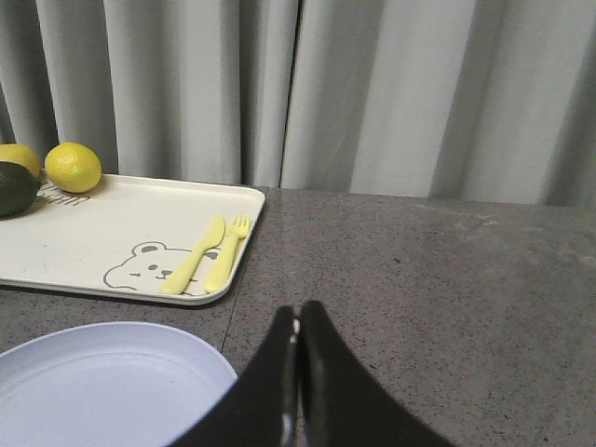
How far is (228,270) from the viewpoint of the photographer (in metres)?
0.472

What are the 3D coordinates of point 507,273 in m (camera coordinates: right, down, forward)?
(0.242, 0.069, 0.526)

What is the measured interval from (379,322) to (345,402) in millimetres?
376

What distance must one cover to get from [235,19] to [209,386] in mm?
476

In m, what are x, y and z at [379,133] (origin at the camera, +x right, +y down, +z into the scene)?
(0.128, -0.120, 0.696)

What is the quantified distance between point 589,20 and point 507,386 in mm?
494

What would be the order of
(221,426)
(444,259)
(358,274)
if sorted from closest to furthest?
(221,426)
(358,274)
(444,259)

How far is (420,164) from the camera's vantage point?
0.697 metres

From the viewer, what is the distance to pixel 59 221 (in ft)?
1.848

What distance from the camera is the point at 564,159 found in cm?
69.7

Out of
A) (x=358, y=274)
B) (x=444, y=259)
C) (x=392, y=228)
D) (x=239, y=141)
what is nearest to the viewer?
(x=358, y=274)

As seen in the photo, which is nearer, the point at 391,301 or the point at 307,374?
the point at 307,374

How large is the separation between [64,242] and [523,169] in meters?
0.638

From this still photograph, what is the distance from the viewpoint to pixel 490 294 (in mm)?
485

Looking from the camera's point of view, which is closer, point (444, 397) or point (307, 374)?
point (307, 374)

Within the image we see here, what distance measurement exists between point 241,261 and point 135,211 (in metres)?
0.178

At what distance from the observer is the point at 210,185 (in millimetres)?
665

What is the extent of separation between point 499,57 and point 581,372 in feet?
1.431

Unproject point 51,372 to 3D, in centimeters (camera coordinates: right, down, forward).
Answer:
(-18.2, 12.0, 34.7)

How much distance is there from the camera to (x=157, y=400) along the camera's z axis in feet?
1.108

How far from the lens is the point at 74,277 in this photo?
1.509 ft

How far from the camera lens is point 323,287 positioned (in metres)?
0.477
